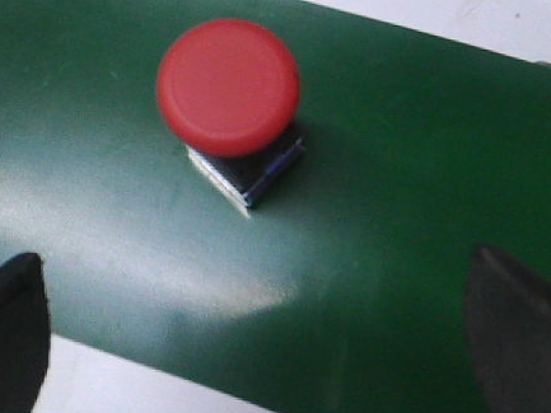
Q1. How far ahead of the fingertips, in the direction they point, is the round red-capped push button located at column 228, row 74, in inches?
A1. 2.3 inches

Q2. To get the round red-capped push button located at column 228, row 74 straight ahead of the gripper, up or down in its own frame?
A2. up

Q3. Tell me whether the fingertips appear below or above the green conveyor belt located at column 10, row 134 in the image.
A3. below

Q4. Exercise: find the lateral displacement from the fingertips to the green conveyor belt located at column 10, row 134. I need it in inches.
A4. left: 3.8 inches

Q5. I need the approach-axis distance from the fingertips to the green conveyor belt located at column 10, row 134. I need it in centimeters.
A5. 12.3 centimeters

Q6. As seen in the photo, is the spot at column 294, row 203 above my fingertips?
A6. yes

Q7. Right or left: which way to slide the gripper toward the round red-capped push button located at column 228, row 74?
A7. left

